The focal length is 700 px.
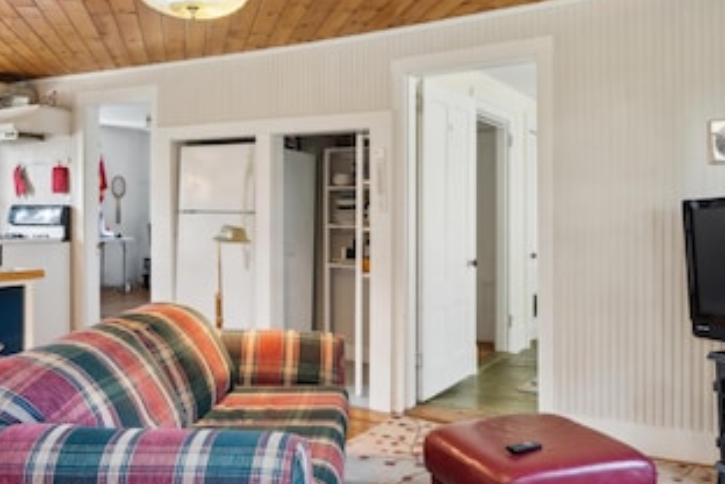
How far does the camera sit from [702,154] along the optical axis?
3.57 meters

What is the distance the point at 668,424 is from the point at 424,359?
1.57m

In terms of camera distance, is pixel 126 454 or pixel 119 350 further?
pixel 119 350

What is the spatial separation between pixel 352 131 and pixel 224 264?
1.45 meters

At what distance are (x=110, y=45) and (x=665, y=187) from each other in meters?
3.80

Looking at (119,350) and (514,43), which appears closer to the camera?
(119,350)

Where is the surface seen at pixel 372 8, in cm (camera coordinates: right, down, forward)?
(6, -136, 403)

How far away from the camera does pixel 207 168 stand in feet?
17.5

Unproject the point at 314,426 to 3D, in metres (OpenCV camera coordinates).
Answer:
(-0.18, 0.67, 2.60)

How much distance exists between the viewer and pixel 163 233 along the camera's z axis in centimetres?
549

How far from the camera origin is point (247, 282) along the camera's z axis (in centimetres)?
520

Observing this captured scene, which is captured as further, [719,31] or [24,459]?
[719,31]

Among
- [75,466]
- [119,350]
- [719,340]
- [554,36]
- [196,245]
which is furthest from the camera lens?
[196,245]

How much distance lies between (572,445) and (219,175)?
11.5 feet

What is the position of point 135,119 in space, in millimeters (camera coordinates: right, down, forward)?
(-2868, -1549, 8780)

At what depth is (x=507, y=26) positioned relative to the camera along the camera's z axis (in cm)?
411

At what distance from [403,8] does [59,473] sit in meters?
3.13

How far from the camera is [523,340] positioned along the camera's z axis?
272 inches

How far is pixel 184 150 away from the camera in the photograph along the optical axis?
5.46m

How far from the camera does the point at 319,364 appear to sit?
3256mm

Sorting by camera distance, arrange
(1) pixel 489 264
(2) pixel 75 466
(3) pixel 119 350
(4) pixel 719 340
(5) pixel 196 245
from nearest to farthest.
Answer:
(2) pixel 75 466
(3) pixel 119 350
(4) pixel 719 340
(5) pixel 196 245
(1) pixel 489 264

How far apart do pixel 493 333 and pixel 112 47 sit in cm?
429

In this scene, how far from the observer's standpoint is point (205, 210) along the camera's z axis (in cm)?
533
